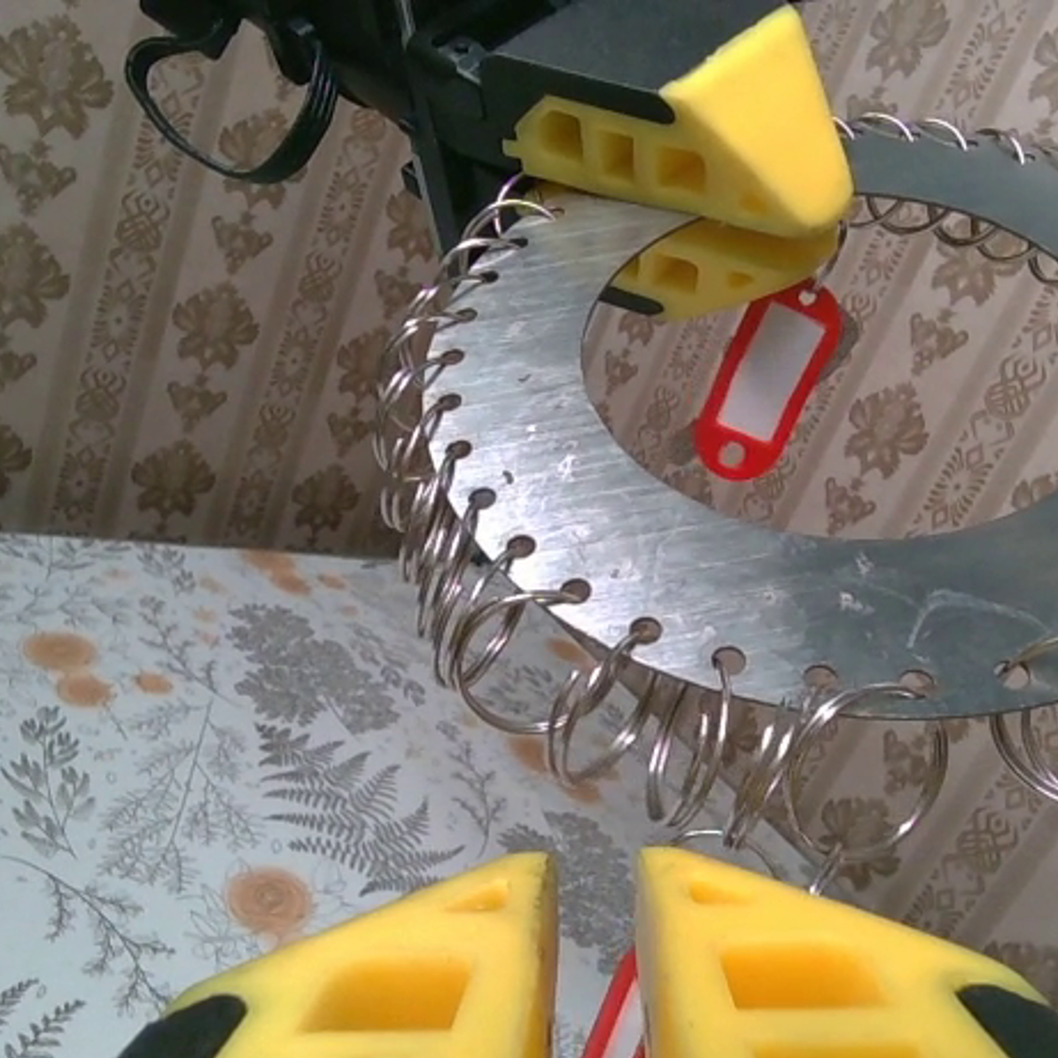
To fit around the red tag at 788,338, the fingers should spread 20 mm.
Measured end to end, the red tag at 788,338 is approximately 45 mm.
